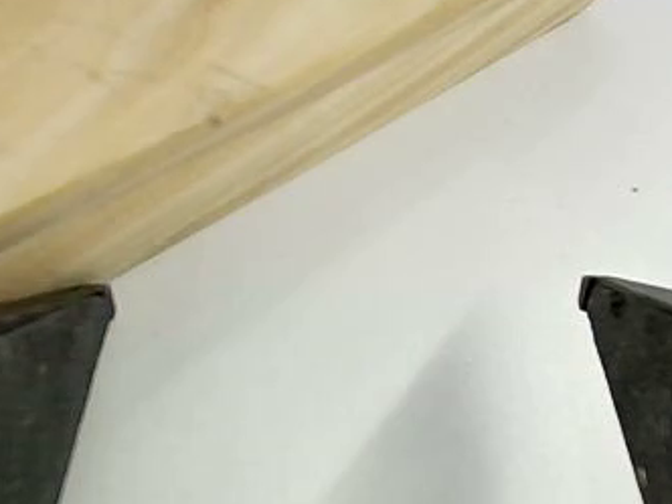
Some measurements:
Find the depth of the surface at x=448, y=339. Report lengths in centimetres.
12.4 centimetres
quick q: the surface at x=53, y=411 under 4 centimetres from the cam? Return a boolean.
false
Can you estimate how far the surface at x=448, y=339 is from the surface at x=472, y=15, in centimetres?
7.1 centimetres
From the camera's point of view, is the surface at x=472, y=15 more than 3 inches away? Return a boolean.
true
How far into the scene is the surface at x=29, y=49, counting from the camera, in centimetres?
9.1 centimetres
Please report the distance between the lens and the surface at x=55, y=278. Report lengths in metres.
0.099 metres
